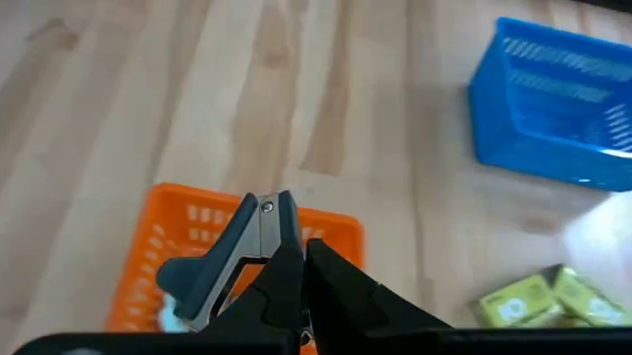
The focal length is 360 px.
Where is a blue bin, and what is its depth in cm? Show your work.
Pixel: (549, 84)
Edge pixels: (542, 175), (573, 34)
Apparent span = sqrt((573 - 542)^2 + (175 - 34)^2) = 144 px
Actual span ≈ 11.9 cm
Distance from the camera = focal length * actual span / apparent span = 360 * 11.9 / 144 = 29.8 cm
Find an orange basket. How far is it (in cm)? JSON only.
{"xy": [187, 213], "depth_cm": 19.8}
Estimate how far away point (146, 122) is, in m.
0.26
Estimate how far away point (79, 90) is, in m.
0.27
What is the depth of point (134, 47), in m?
0.29
